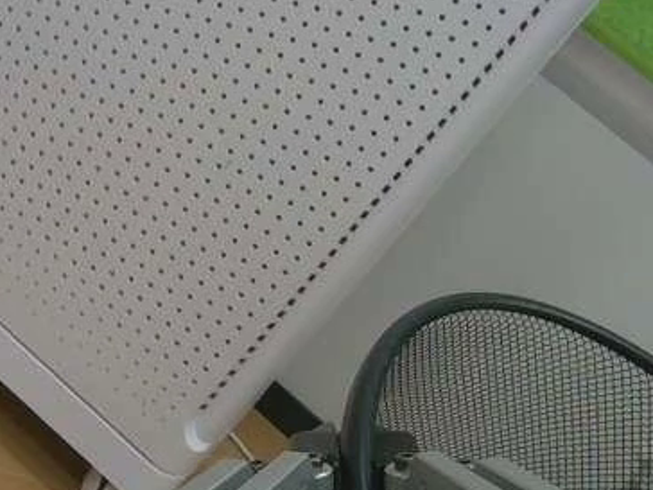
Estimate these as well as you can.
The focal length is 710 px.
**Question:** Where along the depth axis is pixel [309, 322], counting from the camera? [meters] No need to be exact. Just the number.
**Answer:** 0.62

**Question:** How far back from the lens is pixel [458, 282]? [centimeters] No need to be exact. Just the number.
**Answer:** 109

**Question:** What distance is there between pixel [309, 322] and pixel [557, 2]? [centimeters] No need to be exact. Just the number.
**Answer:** 33

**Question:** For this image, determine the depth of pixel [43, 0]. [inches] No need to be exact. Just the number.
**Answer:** 25

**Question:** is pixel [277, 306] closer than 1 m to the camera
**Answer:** yes

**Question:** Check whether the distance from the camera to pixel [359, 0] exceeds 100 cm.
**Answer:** no

